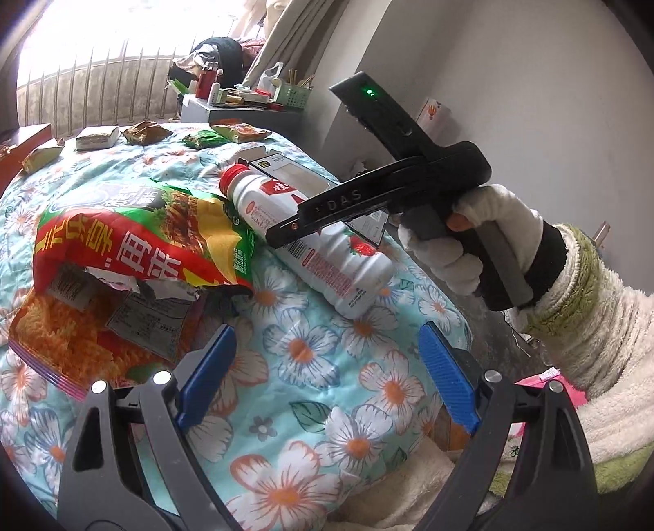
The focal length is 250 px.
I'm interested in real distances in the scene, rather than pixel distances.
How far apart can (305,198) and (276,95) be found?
3.865 ft

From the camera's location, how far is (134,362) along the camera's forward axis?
0.11 metres

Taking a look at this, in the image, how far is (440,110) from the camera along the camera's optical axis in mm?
1186

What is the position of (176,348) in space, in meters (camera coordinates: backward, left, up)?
(-0.139, 0.103, -0.060)

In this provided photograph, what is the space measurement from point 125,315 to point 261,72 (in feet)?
4.78

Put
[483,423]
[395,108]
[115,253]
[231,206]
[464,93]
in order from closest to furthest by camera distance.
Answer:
[483,423] → [115,253] → [395,108] → [231,206] → [464,93]

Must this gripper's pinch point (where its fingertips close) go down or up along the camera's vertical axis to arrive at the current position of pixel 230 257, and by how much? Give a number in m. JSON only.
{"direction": "up", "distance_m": 0.036}

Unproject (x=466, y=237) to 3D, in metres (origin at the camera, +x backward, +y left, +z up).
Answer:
(-0.158, -0.096, 0.016)

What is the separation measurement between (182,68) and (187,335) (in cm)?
178.3

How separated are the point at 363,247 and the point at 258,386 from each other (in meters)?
0.14

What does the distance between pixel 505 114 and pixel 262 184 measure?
169.1 centimetres

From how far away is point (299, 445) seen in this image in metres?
0.13

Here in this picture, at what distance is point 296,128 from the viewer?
126.0cm

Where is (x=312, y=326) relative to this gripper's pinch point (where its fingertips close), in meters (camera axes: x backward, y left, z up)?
(-0.077, 0.014, -0.022)

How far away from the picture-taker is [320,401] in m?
0.16

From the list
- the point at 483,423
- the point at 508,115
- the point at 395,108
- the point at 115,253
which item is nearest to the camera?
the point at 483,423

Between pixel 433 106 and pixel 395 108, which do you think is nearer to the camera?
pixel 395 108

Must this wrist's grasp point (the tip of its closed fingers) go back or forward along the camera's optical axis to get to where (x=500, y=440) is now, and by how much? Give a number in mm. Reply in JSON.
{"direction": "back", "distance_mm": 88}

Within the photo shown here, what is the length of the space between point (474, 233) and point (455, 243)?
0.65 inches

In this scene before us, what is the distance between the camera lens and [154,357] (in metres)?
0.12

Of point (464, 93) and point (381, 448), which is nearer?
point (381, 448)

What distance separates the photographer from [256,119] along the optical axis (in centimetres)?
101.1

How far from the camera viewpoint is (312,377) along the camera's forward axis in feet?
0.57

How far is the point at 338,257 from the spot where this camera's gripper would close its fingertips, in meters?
0.08

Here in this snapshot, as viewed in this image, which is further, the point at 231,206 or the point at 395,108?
the point at 231,206

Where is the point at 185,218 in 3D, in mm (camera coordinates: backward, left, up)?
(-168, 110, 31)

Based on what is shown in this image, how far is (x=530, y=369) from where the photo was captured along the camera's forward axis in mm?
1017
